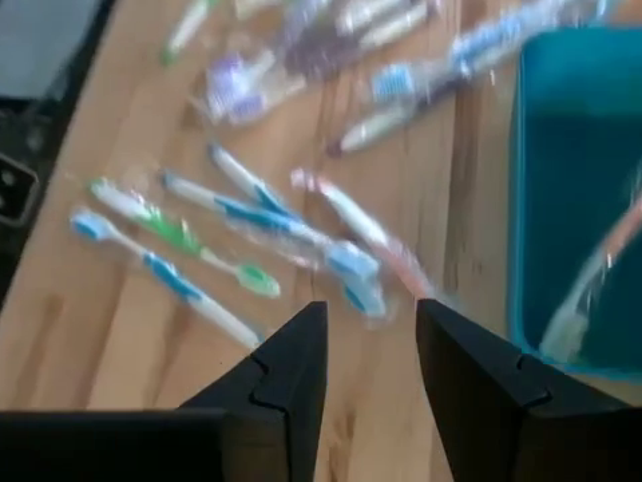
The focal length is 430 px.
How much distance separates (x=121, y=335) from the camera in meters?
0.291

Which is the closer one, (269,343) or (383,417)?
(269,343)

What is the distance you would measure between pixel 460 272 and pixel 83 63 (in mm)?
366

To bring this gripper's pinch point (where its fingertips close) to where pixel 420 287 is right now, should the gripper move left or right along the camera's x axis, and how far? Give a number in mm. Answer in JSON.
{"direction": "right", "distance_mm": 46}

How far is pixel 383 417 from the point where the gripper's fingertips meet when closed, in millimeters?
157

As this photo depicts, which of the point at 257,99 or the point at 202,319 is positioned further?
the point at 257,99

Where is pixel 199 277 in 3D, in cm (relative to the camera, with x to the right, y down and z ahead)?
(-8.0, 2.5, 29.2)

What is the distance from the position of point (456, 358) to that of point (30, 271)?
0.340 metres

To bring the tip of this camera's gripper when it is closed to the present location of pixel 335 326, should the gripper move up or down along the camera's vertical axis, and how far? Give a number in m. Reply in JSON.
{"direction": "down", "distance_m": 0.034}

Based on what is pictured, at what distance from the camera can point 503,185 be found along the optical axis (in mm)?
273

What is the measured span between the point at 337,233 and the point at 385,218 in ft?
0.108

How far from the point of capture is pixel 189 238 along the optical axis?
0.994 ft

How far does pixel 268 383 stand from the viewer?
64mm

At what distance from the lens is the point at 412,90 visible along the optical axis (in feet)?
0.989

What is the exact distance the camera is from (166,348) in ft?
0.922

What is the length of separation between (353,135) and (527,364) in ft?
0.824

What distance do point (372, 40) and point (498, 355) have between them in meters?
0.305

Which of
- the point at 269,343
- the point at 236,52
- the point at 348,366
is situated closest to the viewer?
the point at 269,343

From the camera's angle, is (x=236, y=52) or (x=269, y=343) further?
(x=236, y=52)

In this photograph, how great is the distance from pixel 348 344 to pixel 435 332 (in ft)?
0.581

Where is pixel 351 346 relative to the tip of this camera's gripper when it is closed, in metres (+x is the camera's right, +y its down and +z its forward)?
(0.003, 0.044, 0.150)

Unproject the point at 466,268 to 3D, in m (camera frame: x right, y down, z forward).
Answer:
(0.088, 0.017, 0.260)

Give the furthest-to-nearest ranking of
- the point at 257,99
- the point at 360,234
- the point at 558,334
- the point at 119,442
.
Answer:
1. the point at 257,99
2. the point at 360,234
3. the point at 558,334
4. the point at 119,442

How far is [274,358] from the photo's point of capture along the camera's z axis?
0.073 metres

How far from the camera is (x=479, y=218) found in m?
0.269

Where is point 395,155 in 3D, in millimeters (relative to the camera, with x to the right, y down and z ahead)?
(51, -58, 296)

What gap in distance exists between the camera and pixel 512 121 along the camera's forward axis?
0.863 feet
